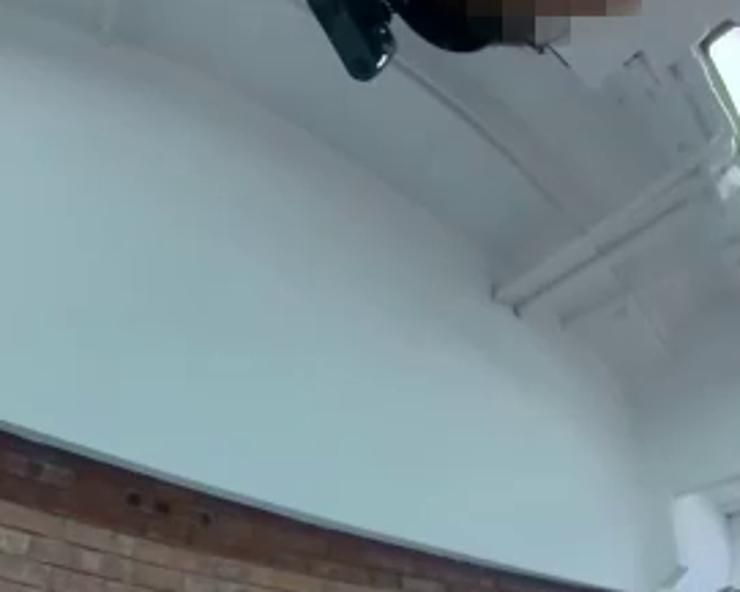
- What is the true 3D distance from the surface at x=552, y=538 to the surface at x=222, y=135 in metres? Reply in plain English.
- ~2.09 meters
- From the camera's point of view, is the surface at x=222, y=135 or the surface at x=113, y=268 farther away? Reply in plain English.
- The surface at x=222, y=135, by depth.
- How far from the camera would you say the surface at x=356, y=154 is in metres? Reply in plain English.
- Maybe 2.08 meters.
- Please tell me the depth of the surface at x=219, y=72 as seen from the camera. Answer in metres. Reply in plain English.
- 1.74 meters or so.
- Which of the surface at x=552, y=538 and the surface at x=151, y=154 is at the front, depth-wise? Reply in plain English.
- It looks like the surface at x=151, y=154 is nearer.
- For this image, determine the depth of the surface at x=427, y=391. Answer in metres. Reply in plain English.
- About 1.45 meters.
